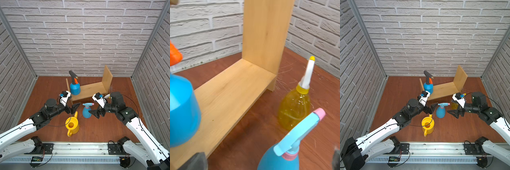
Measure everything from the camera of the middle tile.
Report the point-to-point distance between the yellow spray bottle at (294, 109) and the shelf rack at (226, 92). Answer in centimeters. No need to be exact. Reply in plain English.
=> That's roughly 19 cm.
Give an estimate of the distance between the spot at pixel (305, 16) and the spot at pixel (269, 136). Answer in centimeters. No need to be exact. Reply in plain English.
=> Looks like 61 cm.
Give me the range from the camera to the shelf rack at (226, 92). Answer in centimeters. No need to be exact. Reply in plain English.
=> Around 38 cm.
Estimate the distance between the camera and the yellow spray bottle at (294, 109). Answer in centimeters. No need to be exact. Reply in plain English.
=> Close to 37 cm.
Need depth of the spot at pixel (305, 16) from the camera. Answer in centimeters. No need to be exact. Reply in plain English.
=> It's roughly 69 cm from the lens.
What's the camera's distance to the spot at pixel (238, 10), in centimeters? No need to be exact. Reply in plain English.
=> Roughly 60 cm from the viewpoint.
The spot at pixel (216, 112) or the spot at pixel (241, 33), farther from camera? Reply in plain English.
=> The spot at pixel (241, 33) is further.
